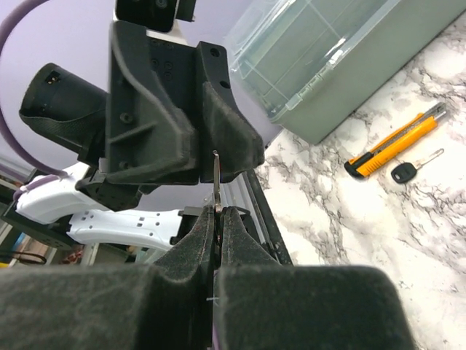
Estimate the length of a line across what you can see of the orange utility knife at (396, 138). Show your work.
True size: about 2.8 cm
Edge pixels: (392, 132), (404, 149)
Size in the image = sqrt((404 - 392)^2 + (149 - 132)^2) = 21 px
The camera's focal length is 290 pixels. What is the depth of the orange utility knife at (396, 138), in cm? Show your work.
Distance = focal length * true size / size in the image = 290 * 2.8 / 21 = 38.7 cm
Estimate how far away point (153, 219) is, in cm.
44.5
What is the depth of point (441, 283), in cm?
27.7
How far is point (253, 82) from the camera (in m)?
0.43
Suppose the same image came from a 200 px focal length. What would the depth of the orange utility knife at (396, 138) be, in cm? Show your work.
Distance = focal length * true size / size in the image = 200 * 2.8 / 21 = 26.7 cm
